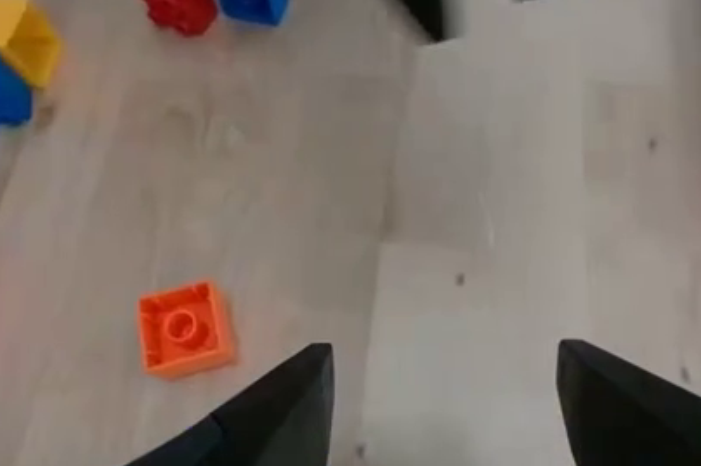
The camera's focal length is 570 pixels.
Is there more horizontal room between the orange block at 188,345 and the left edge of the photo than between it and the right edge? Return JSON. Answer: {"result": "no"}
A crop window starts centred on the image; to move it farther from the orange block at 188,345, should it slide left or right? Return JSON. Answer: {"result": "right"}
